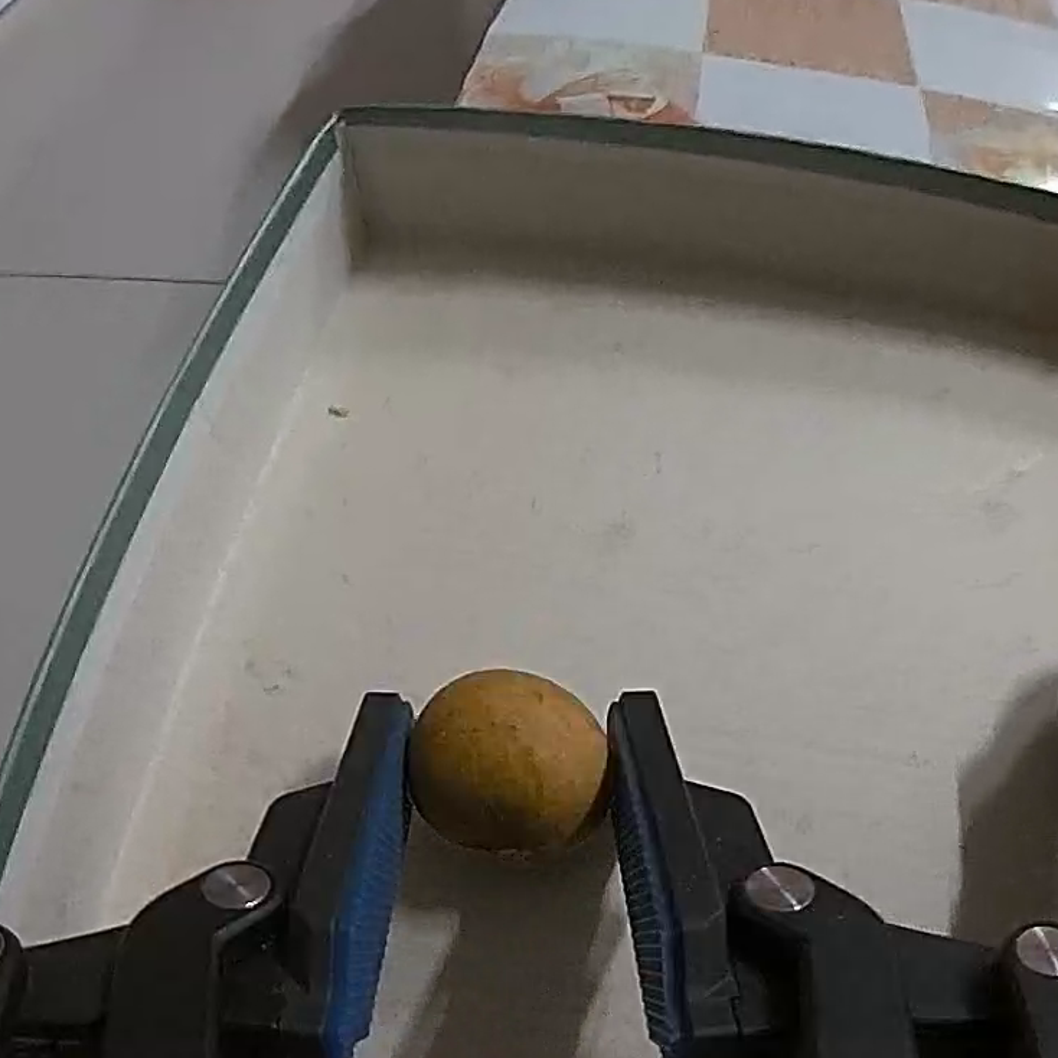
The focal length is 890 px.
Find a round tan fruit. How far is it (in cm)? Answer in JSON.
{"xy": [508, 761], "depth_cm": 10.2}
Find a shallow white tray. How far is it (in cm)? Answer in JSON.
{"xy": [735, 487], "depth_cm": 15.2}
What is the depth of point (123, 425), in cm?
90.7
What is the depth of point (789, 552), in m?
0.144
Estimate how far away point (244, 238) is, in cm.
103.9
